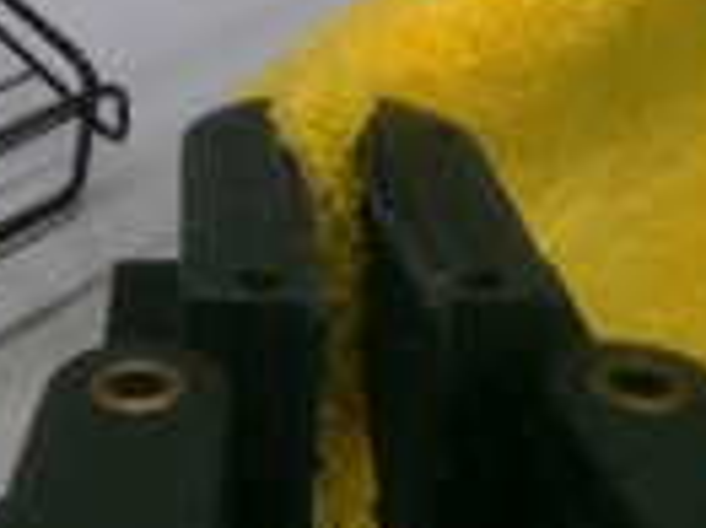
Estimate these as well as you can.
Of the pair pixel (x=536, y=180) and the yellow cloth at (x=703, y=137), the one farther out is the yellow cloth at (x=703, y=137).
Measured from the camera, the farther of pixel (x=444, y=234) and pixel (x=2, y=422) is pixel (x=2, y=422).
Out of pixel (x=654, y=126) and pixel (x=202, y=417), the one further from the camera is pixel (x=654, y=126).
